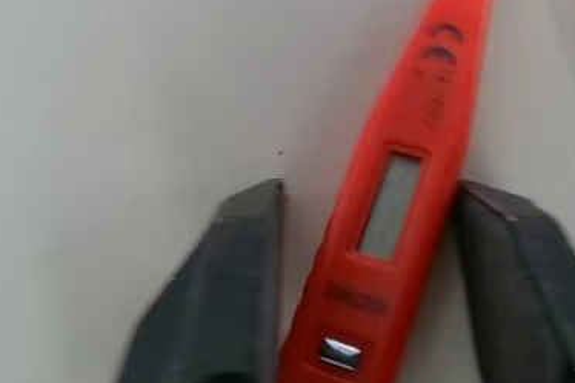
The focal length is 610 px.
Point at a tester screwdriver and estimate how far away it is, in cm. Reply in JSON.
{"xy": [389, 248], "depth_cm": 9.3}
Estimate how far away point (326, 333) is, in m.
0.09
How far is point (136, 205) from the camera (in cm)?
9.7
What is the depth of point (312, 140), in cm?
9.6
